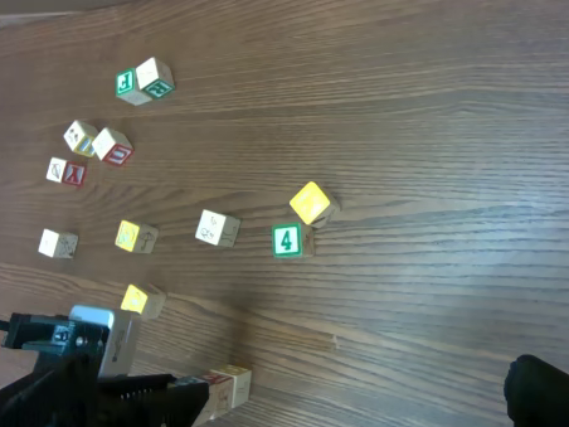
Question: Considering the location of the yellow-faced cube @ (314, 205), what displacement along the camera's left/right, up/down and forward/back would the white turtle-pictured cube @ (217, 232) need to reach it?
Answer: Right 9.7 cm, up 2.5 cm, back 4.1 cm.

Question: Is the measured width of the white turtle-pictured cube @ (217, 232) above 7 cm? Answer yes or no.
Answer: No.

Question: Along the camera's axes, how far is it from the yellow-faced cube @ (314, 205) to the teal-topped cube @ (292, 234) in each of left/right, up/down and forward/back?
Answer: Left 2.0 cm, down 2.6 cm, forward 0.5 cm.

